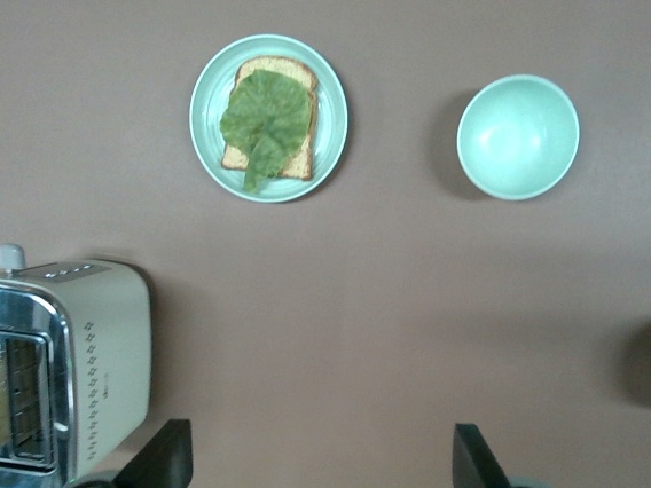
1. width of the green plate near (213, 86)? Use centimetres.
19.8 centimetres
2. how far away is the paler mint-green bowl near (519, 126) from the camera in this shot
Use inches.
21.1 inches
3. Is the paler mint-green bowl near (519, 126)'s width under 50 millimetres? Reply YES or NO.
NO
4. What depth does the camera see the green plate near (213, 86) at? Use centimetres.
55.5 centimetres
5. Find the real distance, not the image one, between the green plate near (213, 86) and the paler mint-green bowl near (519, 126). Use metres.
0.382 metres
